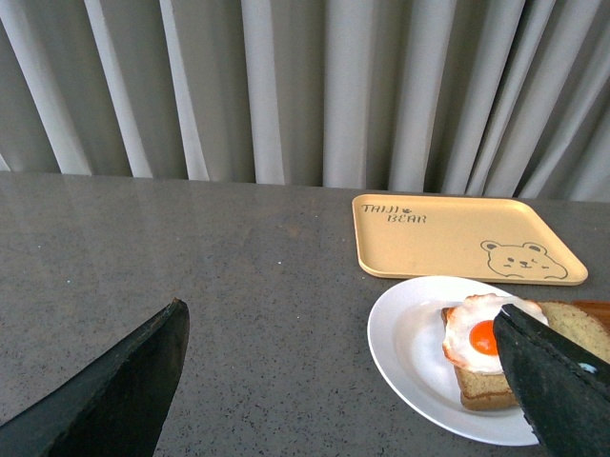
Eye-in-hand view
Q: Estimate depth: the fried egg at pixel (481, 333). Reply in plain English.
A: Maybe 14.4 inches.
Q: What's the z-distance of the plate at pixel (411, 333) from the camera? Reply in plain English.
A: That's 16.1 inches.
Q: How far from the yellow bear tray at pixel (457, 238) is the fried egg at pixel (481, 333)? Reply in plain English.
A: Estimated: 9.4 inches.
Q: Would you say the yellow bear tray at pixel (457, 238) lies more than 10 inches from where the camera is?
A: Yep.
Q: Give me the direct distance from the spot at pixel (109, 327) to the plate at pixel (411, 333). Reply in plain English.
A: It's about 13.2 inches.
Q: Could you estimate how far the spot at pixel (498, 37) is from the camera? Reply in plain English.
A: Its depth is about 21.4 inches.
Q: Estimate the distance from the camera to the spot at pixel (262, 55). Reply in plain English.
A: I'd say 23.0 inches.
Q: the depth at the spot at pixel (109, 327)? Reply in plain English.
A: It's roughly 16.7 inches from the lens.
